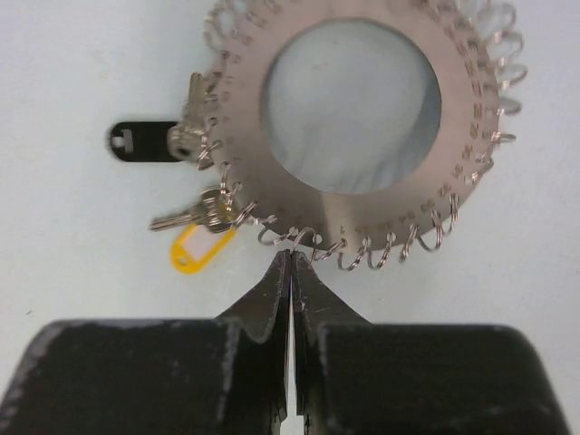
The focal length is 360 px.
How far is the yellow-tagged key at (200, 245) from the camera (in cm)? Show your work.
Physical size ≈ 2.2 cm
Opposite edges: (185, 230), (212, 257)
Apparent size = √((212 − 185)² + (257 − 230)²) = 38 px
Distance = focal length × physical size / apparent size = 360 × 2.2 / 38 = 20.8 cm
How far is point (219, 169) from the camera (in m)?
0.181
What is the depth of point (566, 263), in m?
0.192
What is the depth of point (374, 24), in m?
0.179
